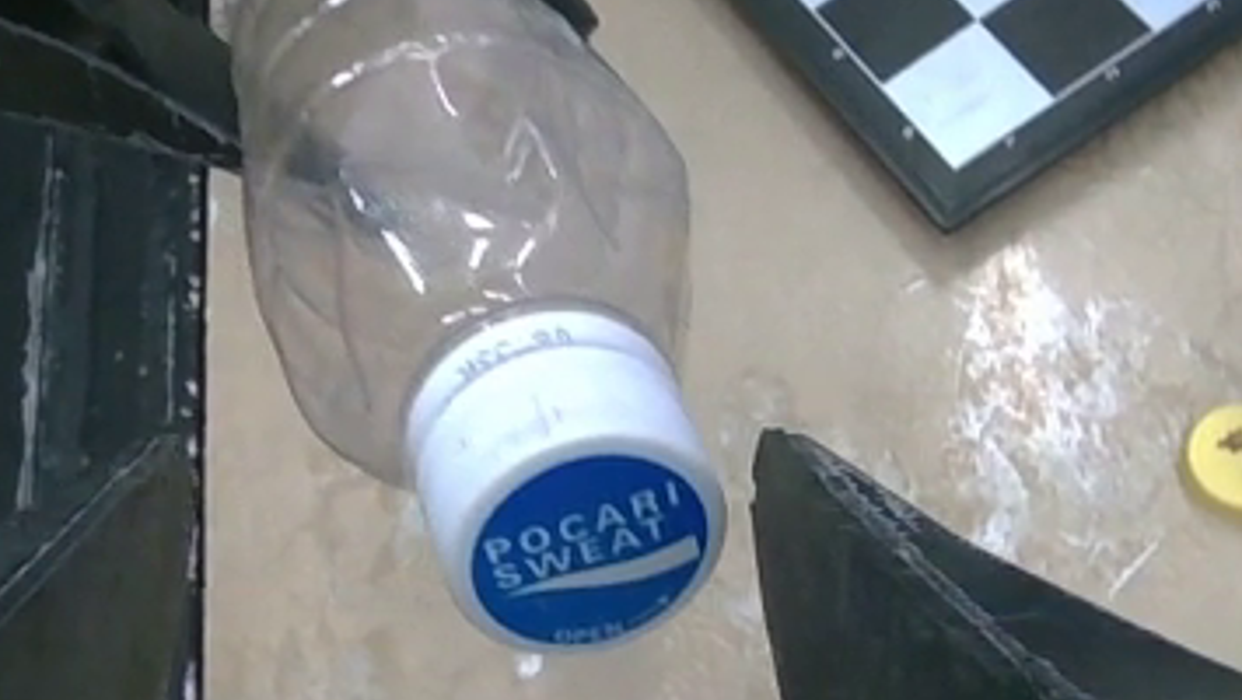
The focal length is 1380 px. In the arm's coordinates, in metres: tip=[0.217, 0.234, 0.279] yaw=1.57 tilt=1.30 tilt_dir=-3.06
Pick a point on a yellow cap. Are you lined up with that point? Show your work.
Yellow cap: pixel (1240, 456)
Going straight down, the gripper lands at: (465, 466)
Gap right in the picture ~ 0.136 m
Gap up in the picture ~ 0.063 m
Picture right, in the arm's axes = (cos(yaw), sin(yaw)) = (cos(1.57), sin(1.57)) = (0.001, 1.000)
Picture up, in the arm's axes = (-sin(yaw), cos(yaw)) = (-1.000, 0.001)
Move = gap right * picture right + gap up * picture up = 0.136 * (0.001, 1.000) + 0.063 * (-1.000, 0.001) = (-0.063, 0.136) m
Target = tip + move = (0.217, 0.234) + (-0.063, 0.136) = (0.154, 0.370) m
Distance to move = sqrt((-0.063)**2 + 0.136**2) = 0.150 m
Lined up (within 0.02 m)? 0.150 >= 0.02, so no
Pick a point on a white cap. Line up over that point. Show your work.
White cap: pixel (572, 491)
Going straight down, the gripper lands at: (465, 466)
Gap right in the picture ~ 0.015 m
Gap up in the picture ~ -0.008 m
Picture right, in the arm's axes = (cos(yaw), sin(yaw)) = (cos(1.57), sin(1.57)) = (0.001, 1.000)
Picture up, in the arm's axes = (-sin(yaw), cos(yaw)) = (-1.000, 0.001)
Move = gap right * picture right + gap up * picture up = 0.015 * (0.001, 1.000) + (-0.008) * (-1.000, 0.001) = (0.008, 0.015) m
Target = tip + move = (0.217, 0.234) + (0.008, 0.015) = (0.225, 0.249) m
Distance to move = sqrt(0.008**2 + 0.015**2) = 0.017 m
Lined up already (within 0.02 m)? 0.017 < 0.02, so yes
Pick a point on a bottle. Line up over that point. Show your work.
Bottle: pixel (463, 194)
Going straight down, the gripper lands at: (465, 466)
Gap right in the picture ~ 0.001 m
Gap up in the picture ~ 0.032 m
Picture right, in the arm's axes = (cos(yaw), sin(yaw)) = (cos(1.57), sin(1.57)) = (0.001, 1.000)
Picture up, in the arm's axes = (-sin(yaw), cos(yaw)) = (-1.000, 0.001)
Move = gap right * picture right + gap up * picture up = 0.001 * (0.001, 1.000) + 0.032 * (-1.000, 0.001) = (-0.032, 0.001) m
Target = tip + move = (0.217, 0.234) + (-0.032, 0.001) = (0.185, 0.235) m
Distance to move = sqrt((-0.032)**2 + 0.001**2) = 0.032 m
Lined up already (within 0.02 m)? 0.032 >= 0.02, so no
